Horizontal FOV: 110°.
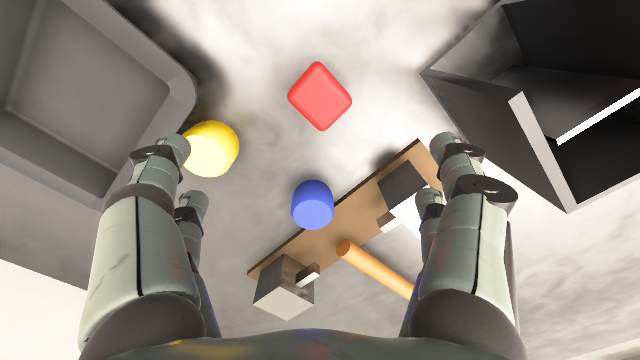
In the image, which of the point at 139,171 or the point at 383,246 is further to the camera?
the point at 383,246

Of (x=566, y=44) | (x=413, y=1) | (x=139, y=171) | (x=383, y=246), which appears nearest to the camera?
(x=139, y=171)

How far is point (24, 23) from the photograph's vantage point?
20.7 cm

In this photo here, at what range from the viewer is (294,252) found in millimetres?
376

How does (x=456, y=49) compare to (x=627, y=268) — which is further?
(x=627, y=268)

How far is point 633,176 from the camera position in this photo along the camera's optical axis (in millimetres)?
160

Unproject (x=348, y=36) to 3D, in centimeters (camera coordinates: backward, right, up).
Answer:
(-22.6, 2.9, 14.4)

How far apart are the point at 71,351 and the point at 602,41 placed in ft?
3.147

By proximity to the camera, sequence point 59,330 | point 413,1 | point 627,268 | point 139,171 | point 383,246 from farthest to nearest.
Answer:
1. point 59,330
2. point 627,268
3. point 383,246
4. point 413,1
5. point 139,171

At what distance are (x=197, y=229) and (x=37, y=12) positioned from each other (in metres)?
0.280

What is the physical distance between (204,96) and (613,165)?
370 mm

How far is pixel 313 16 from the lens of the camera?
0.712ft

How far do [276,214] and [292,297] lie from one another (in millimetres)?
127

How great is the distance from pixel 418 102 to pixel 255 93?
186mm

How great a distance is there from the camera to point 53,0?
20.4 cm

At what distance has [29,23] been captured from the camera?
0.688 feet

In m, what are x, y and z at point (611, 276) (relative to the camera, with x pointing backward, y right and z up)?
(-0.446, 0.576, -0.191)

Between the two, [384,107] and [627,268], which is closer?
[384,107]

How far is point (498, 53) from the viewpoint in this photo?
0.224 m

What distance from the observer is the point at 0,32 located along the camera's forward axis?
0.644ft

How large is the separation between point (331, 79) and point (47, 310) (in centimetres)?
81.0

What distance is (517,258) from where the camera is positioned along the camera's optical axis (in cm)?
41.1

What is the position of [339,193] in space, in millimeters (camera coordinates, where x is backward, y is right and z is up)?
(-327, 28, -20)
